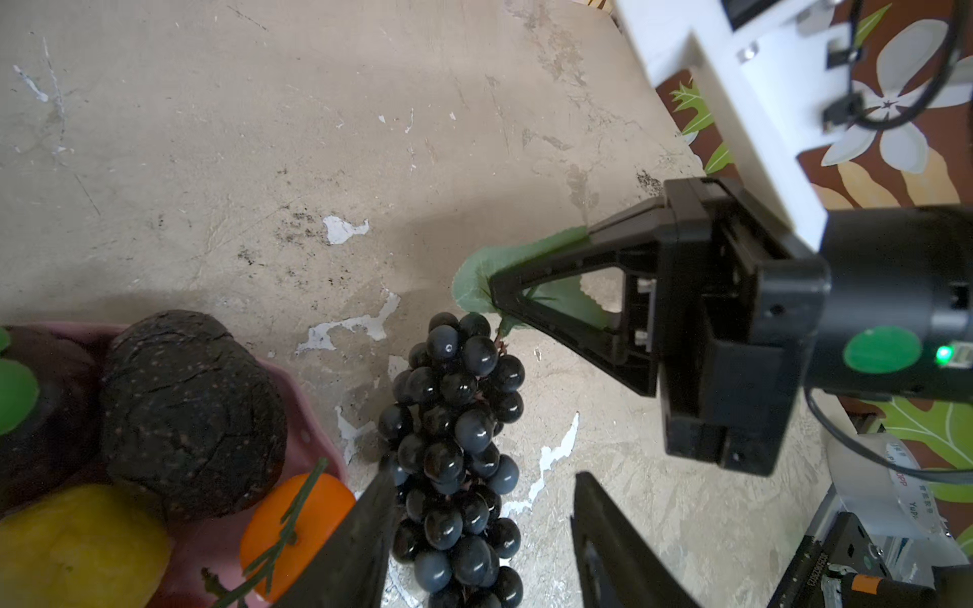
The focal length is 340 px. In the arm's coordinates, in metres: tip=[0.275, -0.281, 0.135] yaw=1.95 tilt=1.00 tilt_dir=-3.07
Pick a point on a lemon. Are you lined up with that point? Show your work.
Lemon: at (86, 549)
Where the gripper would land, going straight down: (407, 489)
Gap right in the image ≈ -0.105 m
Gap up in the image ≈ -0.014 m
Image right, in the arm's axes = (cos(yaw), sin(yaw)) = (cos(1.95), sin(1.95)) = (-0.370, 0.929)
Image up, in the arm's axes = (-sin(yaw), cos(yaw)) = (-0.929, -0.370)
Move = gap right × image right + gap up × image up = -0.105 × (-0.370, 0.929) + (-0.014) × (-0.929, -0.370) = (0.052, -0.092) m
Target = tip + move = (0.275, -0.281) + (0.052, -0.092) = (0.327, -0.373) m
Distance to move = √(0.052² + (-0.092)²) = 0.106 m
Lined up (within 0.02 m)? 0.106 ≥ 0.02, so no
